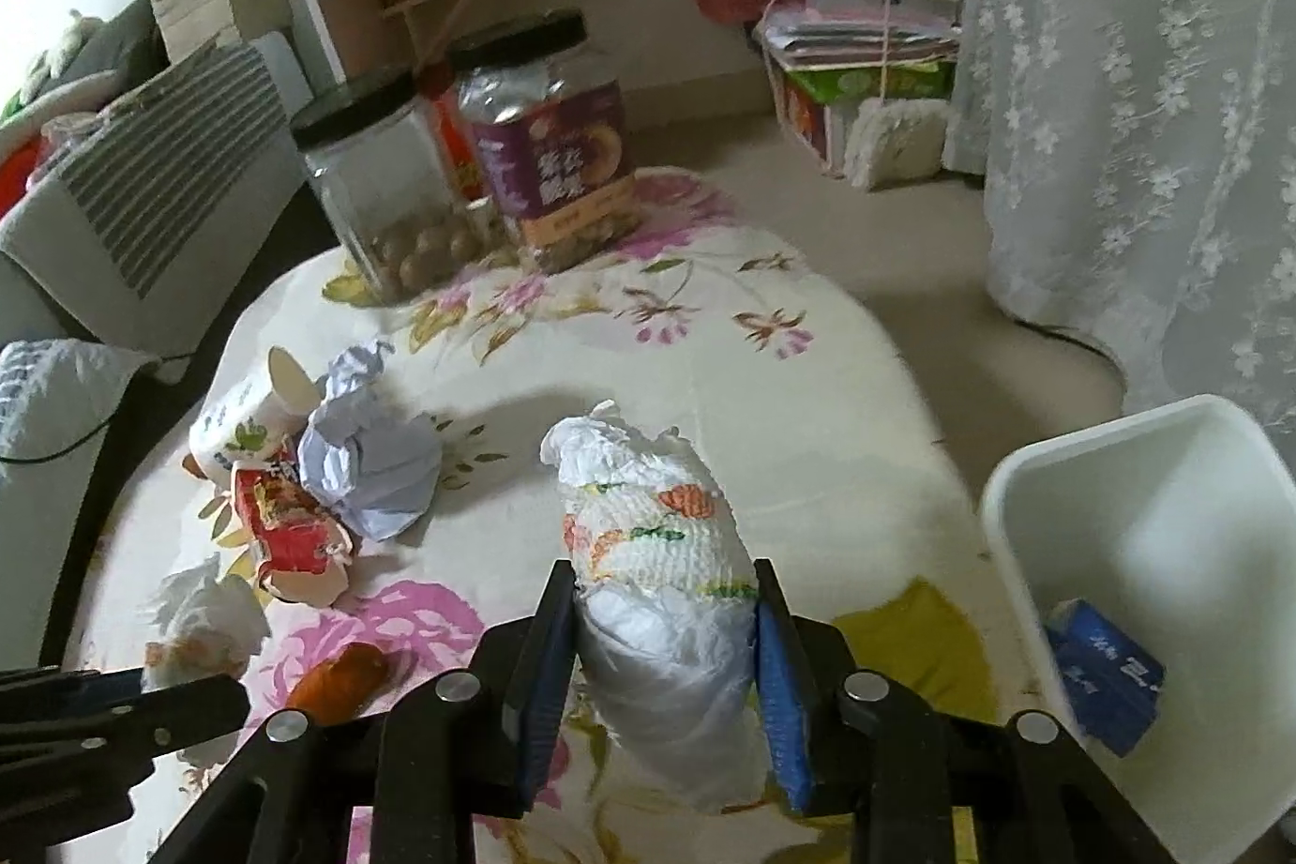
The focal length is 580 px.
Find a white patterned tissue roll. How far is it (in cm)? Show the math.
Pixel: (663, 567)
Endpoints: (582, 621), (756, 587)
Size in pixels = sqrt((756 - 582)**2 + (621 - 587)**2) = 177 px
Actual size ~ 3.3 cm
Distance = focal length * actual size / size in pixels = 580 * 3.3 / 177 = 10.8 cm
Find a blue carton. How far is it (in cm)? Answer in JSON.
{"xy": [1111, 681], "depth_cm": 29.0}
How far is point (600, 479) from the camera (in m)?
0.117
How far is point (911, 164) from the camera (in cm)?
83.2
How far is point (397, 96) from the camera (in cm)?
29.4
